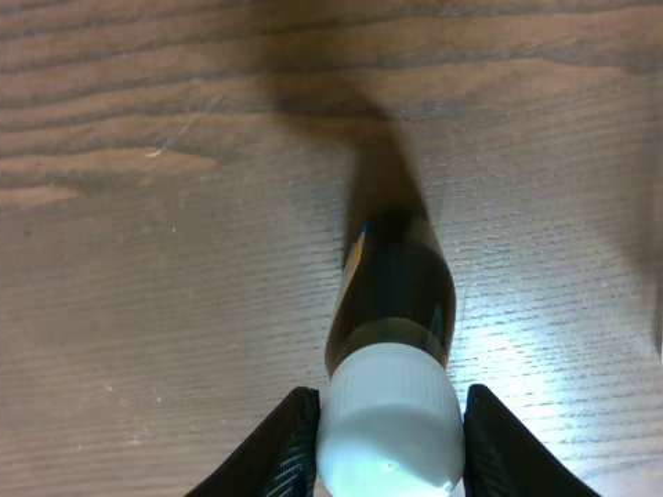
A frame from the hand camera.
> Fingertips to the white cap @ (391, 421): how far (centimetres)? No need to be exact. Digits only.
2
